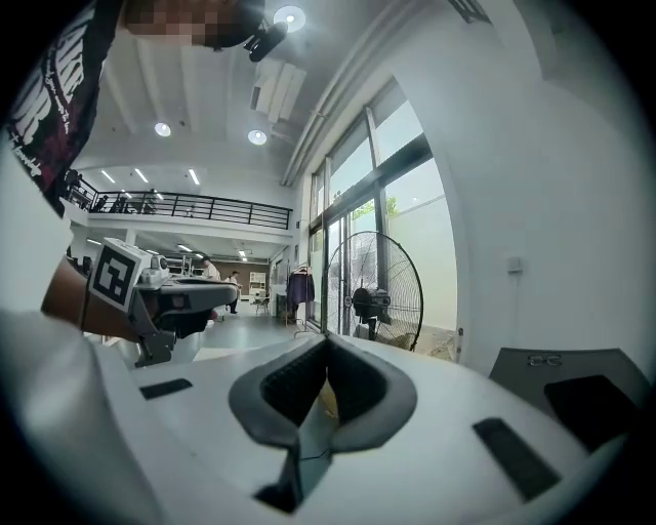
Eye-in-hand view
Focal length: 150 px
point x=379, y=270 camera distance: 6.1 ft
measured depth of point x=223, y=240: 14.3 ft
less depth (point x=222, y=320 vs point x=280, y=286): Point x=222, y=320
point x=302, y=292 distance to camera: 10.4 ft
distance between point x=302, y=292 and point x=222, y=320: 7.3 ft
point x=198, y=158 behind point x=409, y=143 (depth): 6.6 ft
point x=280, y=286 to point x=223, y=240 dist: 7.7 ft
